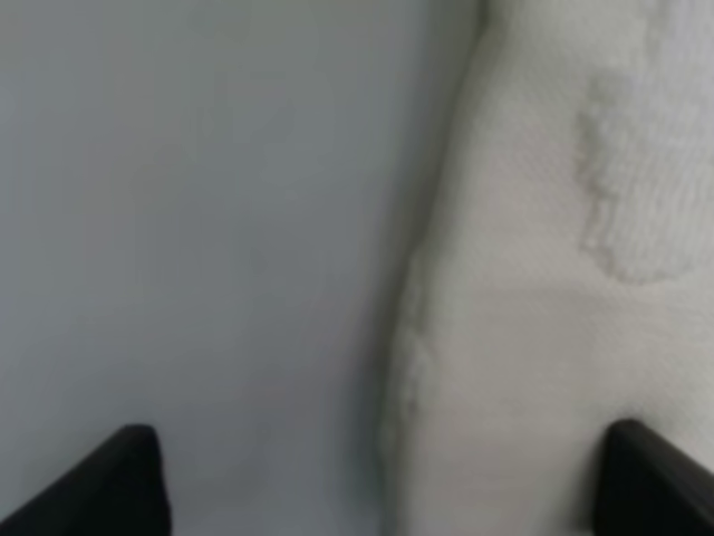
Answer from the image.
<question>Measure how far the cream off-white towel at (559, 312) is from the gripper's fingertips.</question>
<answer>4 cm in a straight line.</answer>
